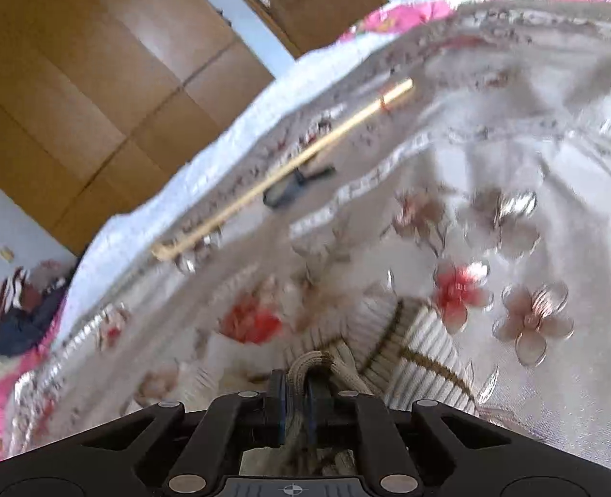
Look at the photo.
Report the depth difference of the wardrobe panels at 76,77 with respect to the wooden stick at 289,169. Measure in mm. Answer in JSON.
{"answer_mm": 1139}
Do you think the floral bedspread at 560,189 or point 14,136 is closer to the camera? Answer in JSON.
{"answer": "floral bedspread at 560,189"}
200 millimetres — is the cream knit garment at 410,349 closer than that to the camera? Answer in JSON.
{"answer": true}
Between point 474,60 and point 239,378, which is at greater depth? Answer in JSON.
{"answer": "point 474,60"}
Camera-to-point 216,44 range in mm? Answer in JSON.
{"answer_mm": 1789}
